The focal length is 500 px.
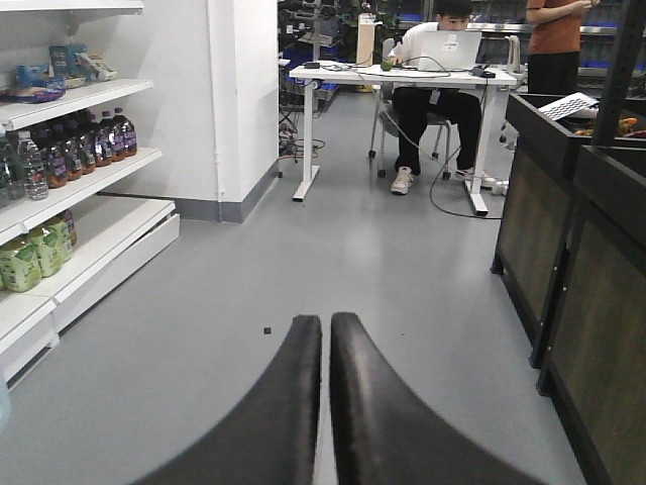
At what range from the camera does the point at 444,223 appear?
109.52 inches

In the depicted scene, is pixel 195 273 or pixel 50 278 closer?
pixel 50 278

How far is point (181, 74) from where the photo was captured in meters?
2.443

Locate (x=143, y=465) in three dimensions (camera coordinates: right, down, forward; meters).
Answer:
(-0.432, 0.583, 1.238)

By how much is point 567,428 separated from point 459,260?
106.1 centimetres

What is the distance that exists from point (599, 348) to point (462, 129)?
233.2 centimetres

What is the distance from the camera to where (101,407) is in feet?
4.636

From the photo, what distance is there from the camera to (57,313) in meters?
1.672

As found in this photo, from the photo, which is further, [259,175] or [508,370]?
[259,175]

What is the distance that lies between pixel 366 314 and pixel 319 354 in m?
1.840

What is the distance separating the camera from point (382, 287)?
2104 mm

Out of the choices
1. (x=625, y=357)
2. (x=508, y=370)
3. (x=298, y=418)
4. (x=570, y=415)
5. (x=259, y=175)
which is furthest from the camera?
(x=259, y=175)

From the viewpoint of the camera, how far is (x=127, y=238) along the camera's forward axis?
6.797 feet

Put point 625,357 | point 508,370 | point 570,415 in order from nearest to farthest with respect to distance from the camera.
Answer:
point 625,357 → point 570,415 → point 508,370

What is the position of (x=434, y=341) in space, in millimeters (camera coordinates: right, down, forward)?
(401, 400, 1763)

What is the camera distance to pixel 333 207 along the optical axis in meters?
2.960

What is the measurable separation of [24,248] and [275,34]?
2051mm

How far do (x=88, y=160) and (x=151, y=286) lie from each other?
0.555 metres

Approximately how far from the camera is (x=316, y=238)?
8.304 feet

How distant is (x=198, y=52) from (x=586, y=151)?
71.55 inches

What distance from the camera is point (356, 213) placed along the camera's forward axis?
9.418 ft

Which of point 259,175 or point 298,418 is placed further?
point 259,175

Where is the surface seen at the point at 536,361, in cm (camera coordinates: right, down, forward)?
(69.8, 43.2, 162.7)
